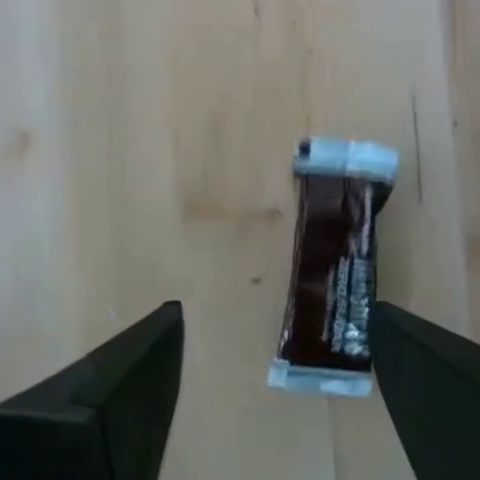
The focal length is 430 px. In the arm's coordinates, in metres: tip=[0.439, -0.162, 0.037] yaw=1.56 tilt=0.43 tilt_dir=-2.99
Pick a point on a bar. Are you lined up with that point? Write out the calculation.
Bar: at (334, 267)
Going straight down, the gripper lands at: (277, 309)
Gap right in the picture ~ 0.016 m
Gap up in the picture ~ 0.013 m
Picture right, in the arm's axes = (cos(yaw), sin(yaw)) = (cos(1.56), sin(1.56)) = (0.011, 1.000)
Picture up, in the arm's axes = (-sin(yaw), cos(yaw)) = (-1.000, 0.011)
Move = gap right * picture right + gap up * picture up = 0.016 * (0.011, 1.000) + 0.013 * (-1.000, 0.011) = (-0.013, 0.016) m
Goal = tip + move = (0.439, -0.162) + (-0.013, 0.016) = (0.426, -0.146) m
Distance to move = sqrt((-0.013)**2 + 0.016**2) = 0.021 m
Lined up (within 0.02 m)? 0.021 >= 0.02, so no
